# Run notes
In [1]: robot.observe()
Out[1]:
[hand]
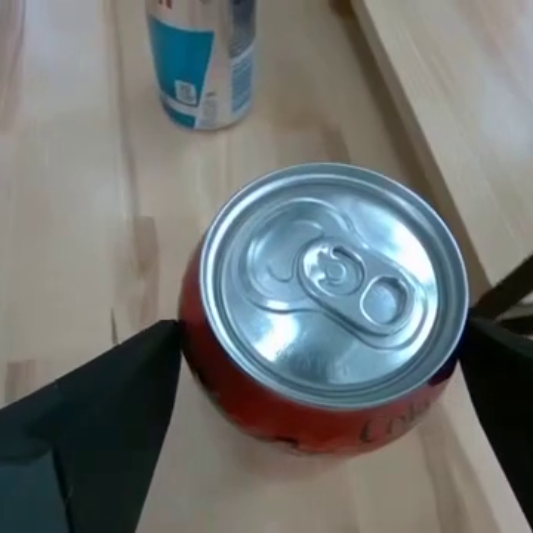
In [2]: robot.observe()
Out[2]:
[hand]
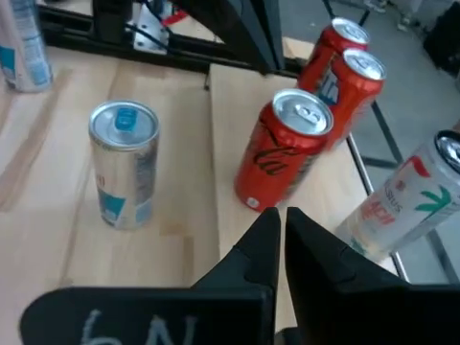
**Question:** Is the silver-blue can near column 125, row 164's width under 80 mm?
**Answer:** yes

